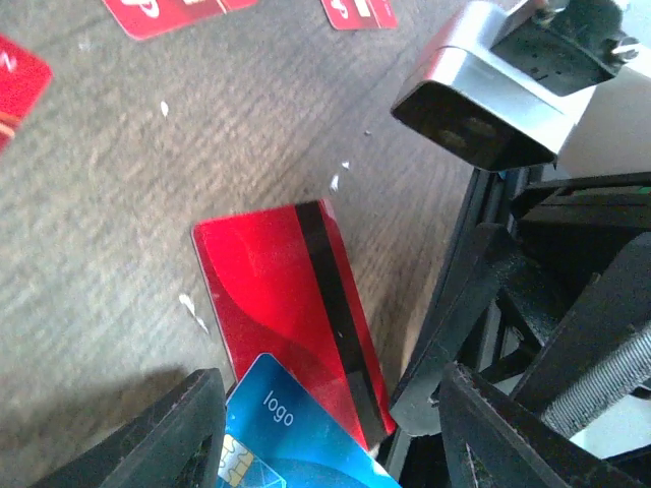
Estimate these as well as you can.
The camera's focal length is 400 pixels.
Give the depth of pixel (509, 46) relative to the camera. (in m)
about 0.089 metres
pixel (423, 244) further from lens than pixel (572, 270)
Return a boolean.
true
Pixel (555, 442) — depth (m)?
about 0.060 metres
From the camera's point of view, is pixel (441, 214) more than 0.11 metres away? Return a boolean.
true
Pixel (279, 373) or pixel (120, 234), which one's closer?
pixel (120, 234)
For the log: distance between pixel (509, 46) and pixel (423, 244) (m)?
about 0.100 metres
